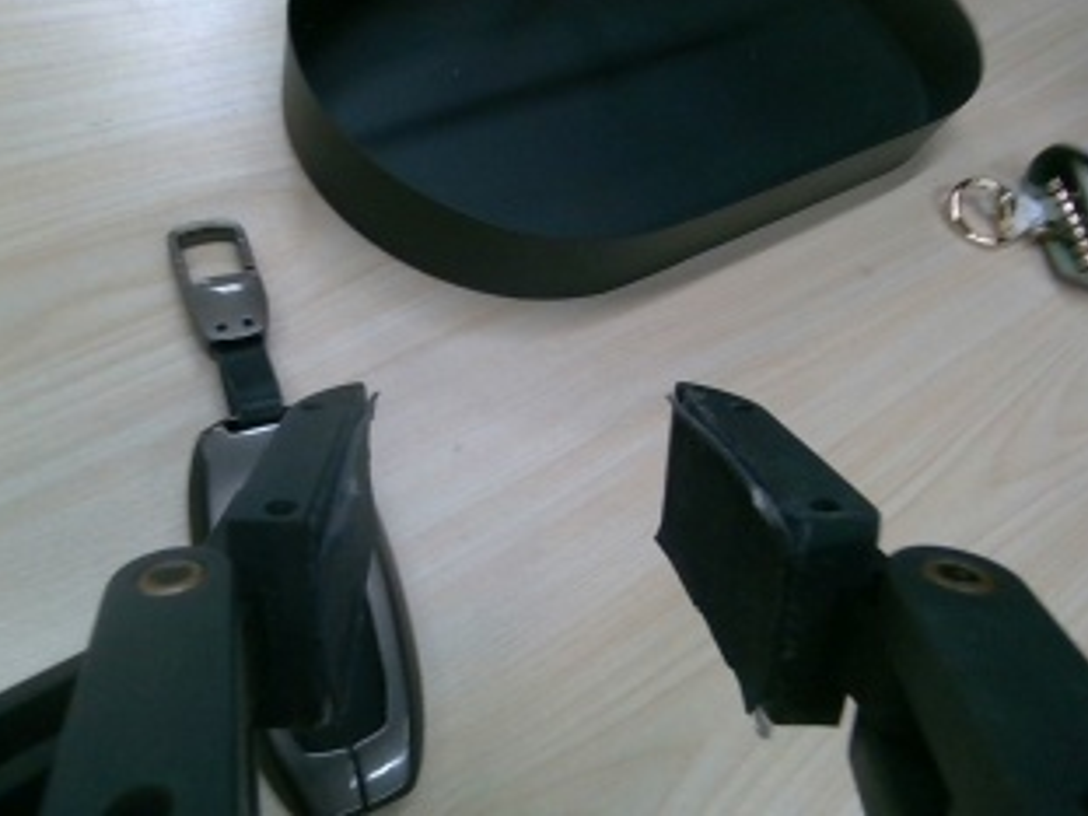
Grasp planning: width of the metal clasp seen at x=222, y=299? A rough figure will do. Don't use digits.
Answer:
nineteen millimetres
